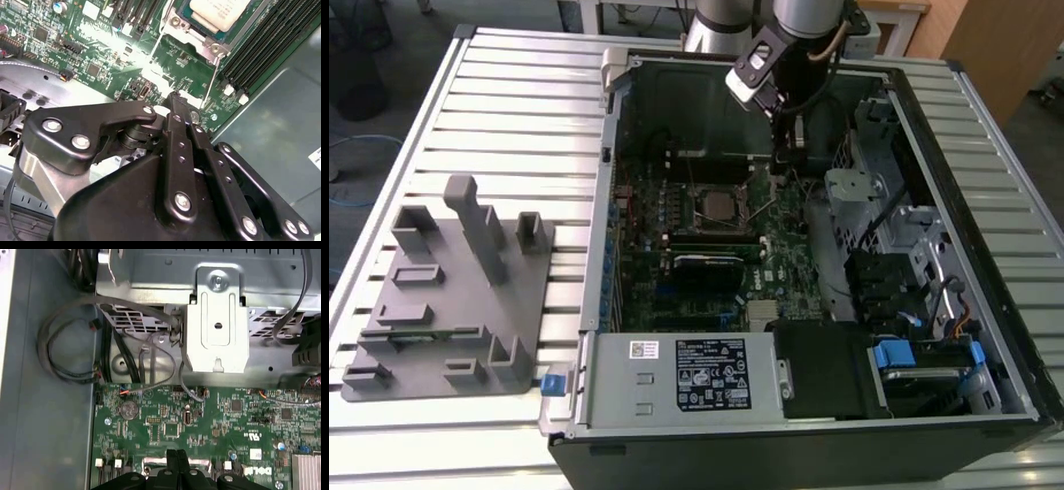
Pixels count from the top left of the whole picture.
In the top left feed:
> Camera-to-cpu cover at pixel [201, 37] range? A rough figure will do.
Roughly 0.18 m
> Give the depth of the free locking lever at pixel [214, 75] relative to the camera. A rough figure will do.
Roughly 0.21 m
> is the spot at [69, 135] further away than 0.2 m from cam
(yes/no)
No
